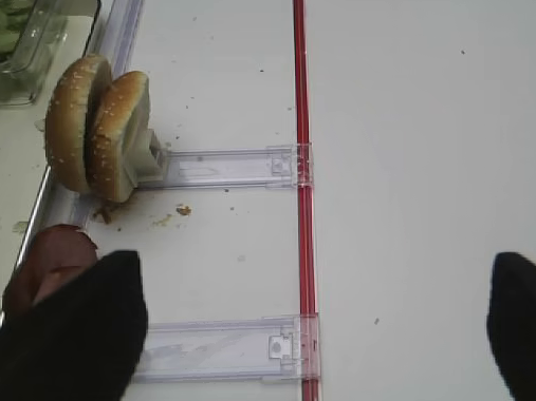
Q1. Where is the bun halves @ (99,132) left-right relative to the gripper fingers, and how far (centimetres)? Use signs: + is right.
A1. -11.7

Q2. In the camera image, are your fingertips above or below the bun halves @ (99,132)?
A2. below

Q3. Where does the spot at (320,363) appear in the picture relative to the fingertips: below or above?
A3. below

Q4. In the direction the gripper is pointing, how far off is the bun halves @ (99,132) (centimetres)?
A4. 16.7

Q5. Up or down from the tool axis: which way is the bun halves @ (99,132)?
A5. down

